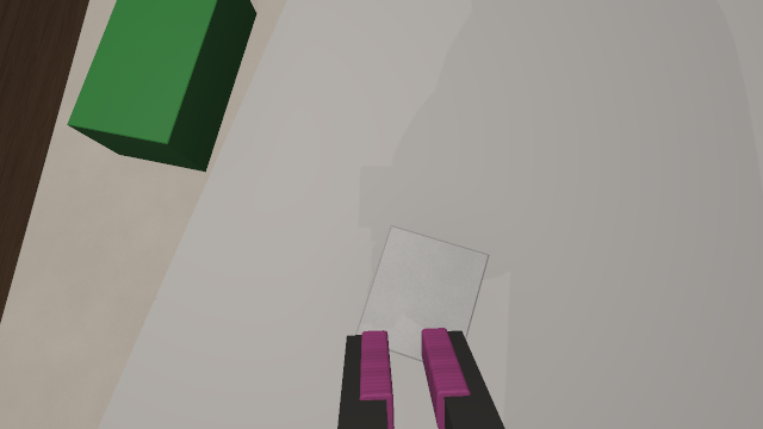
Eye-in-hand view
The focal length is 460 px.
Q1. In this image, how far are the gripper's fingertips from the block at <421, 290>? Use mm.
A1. 27

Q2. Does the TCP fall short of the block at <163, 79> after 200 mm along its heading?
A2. no

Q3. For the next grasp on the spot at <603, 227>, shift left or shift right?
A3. right

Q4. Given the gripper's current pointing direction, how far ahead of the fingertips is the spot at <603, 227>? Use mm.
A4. 56

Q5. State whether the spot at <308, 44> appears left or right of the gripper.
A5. left

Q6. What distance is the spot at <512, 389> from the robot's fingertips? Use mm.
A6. 69

